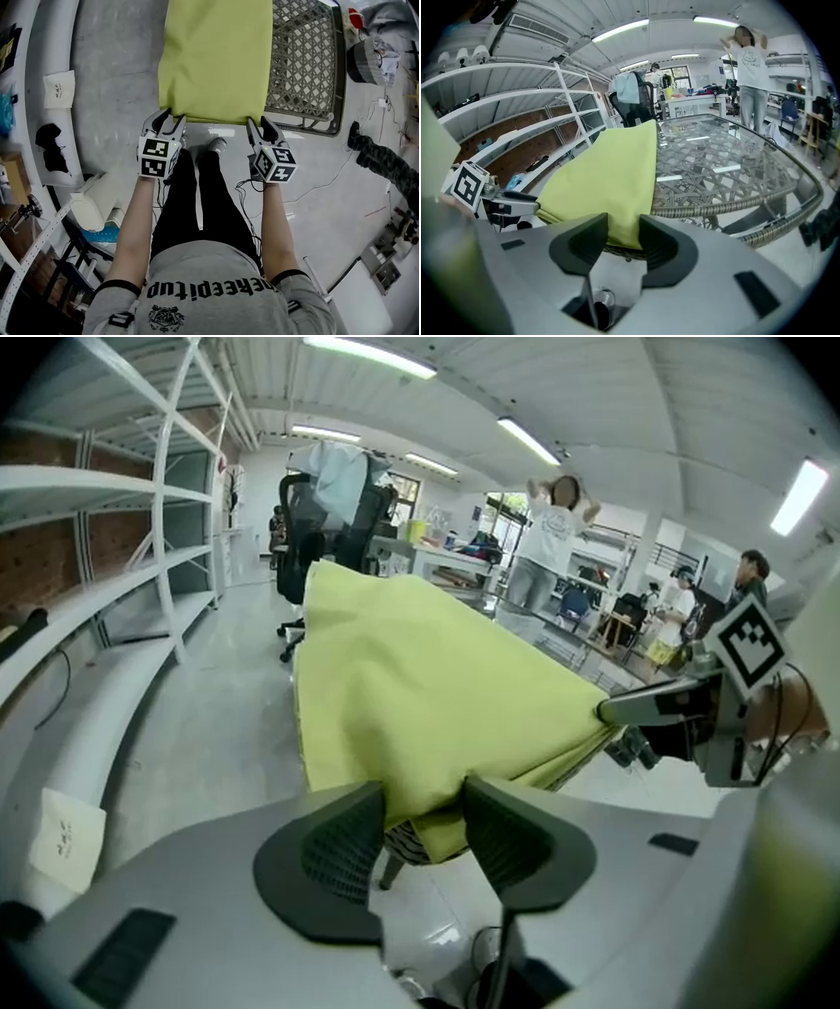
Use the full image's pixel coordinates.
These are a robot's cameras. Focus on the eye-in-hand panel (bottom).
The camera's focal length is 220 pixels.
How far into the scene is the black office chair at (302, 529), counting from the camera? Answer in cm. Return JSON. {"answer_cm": 89.8}
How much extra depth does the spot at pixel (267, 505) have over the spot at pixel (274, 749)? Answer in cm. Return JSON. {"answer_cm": 264.0}
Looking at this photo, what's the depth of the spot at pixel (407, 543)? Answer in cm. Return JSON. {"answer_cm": 91.5}
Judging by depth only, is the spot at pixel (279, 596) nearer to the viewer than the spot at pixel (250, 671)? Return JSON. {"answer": false}
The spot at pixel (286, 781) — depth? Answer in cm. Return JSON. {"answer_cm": 69.6}
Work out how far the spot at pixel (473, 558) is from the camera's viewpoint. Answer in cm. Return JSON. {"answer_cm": 104.7}
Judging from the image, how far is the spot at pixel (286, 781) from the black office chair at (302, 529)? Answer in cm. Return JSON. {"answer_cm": 112.7}
